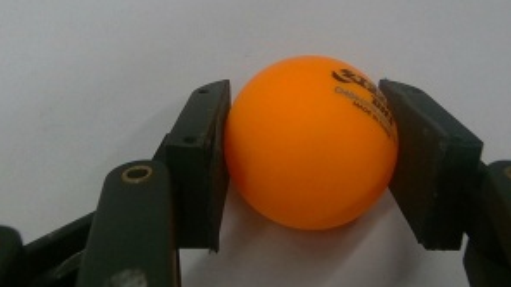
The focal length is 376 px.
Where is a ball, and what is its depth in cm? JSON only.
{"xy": [311, 141], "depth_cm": 6.5}
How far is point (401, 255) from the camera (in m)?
0.097
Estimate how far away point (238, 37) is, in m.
0.132
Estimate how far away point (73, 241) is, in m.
0.068
